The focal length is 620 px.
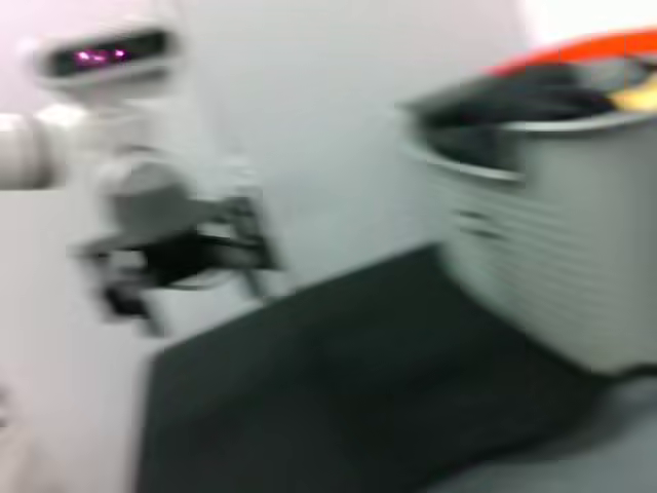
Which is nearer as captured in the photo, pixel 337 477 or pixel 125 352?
pixel 337 477

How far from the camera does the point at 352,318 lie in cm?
70.0

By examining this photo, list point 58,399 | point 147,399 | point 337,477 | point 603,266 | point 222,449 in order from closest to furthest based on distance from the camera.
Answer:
1. point 603,266
2. point 337,477
3. point 222,449
4. point 147,399
5. point 58,399

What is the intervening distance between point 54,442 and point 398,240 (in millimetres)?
520

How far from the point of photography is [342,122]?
78.2 centimetres

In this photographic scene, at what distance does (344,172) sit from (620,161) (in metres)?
0.460

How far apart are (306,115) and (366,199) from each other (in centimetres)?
13.7

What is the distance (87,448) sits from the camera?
822 mm

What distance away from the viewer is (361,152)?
0.801m

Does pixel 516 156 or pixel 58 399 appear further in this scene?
pixel 58 399

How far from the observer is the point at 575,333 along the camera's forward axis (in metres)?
0.468

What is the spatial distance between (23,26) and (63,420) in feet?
1.569

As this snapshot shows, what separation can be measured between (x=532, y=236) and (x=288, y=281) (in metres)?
0.418

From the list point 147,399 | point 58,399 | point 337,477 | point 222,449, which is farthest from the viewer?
point 58,399

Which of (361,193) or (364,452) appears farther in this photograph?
(361,193)

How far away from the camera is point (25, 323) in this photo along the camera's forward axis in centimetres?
75.9

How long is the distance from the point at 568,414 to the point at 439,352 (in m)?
0.151

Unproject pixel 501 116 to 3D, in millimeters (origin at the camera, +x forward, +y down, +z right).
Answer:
(475, -100, 126)

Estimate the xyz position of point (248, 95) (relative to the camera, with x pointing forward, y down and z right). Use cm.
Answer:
(73.9, -18.2, -10.3)

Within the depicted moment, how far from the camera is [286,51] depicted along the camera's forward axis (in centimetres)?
73.9

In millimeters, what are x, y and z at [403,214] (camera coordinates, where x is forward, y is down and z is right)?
(836, -46, 92)

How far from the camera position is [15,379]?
0.774 metres

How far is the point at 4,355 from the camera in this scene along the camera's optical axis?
2.501ft
